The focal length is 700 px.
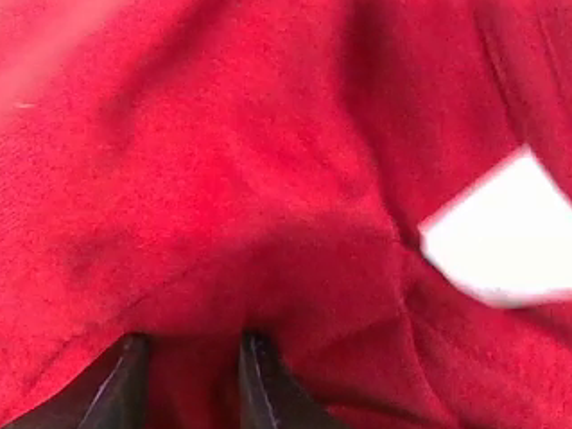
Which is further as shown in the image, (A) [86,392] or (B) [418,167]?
(B) [418,167]

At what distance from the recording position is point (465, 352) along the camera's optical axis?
0.461 feet

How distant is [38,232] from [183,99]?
1.50 inches

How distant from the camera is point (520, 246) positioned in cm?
13.8

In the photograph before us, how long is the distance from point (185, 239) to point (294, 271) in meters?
0.022

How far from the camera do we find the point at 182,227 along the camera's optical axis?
134 mm

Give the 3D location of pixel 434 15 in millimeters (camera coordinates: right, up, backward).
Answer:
(27, 36, -133)

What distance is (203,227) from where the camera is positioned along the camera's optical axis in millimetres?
134

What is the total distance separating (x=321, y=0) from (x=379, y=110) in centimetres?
2.3

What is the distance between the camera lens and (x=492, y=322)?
14.1 centimetres

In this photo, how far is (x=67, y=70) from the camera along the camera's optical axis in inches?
5.13

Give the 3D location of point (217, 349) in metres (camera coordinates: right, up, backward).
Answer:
(-0.014, -0.028, -0.142)

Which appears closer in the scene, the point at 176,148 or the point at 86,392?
the point at 86,392

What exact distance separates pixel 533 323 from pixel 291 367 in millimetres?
48

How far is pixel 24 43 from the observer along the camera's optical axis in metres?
0.133

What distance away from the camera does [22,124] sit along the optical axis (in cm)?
13.1

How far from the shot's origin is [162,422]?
14.4 cm

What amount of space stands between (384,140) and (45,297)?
0.073m

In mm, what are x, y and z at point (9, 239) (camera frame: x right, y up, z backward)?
(-54, -5, -134)

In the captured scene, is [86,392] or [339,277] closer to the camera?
[86,392]

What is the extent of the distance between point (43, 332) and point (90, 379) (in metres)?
0.033
